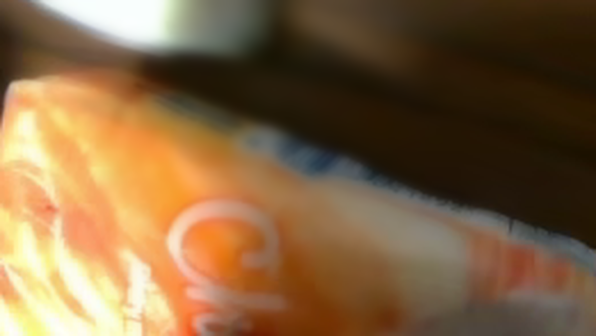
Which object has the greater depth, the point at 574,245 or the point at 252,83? The point at 252,83
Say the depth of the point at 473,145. Roughly 3.9 in
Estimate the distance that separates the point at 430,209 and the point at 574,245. Roughly 0.7 in
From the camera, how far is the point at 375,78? Roughly 4.1 in
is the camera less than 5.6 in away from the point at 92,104 Yes
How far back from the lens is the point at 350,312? Roughly 3.3 in
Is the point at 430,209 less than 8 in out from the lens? Yes
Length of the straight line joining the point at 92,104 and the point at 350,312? Roughly 1.6 in
